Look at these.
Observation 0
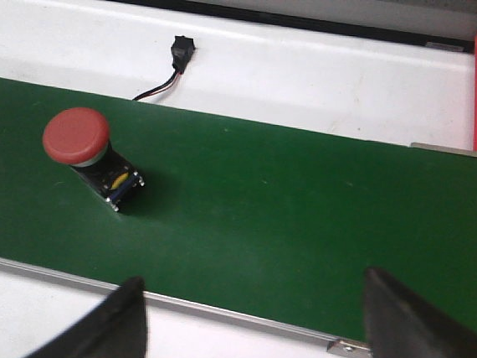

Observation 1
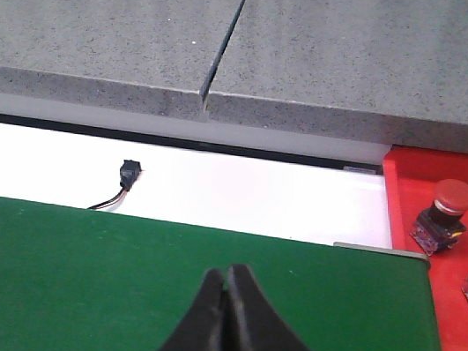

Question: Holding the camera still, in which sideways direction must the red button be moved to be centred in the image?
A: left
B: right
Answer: A

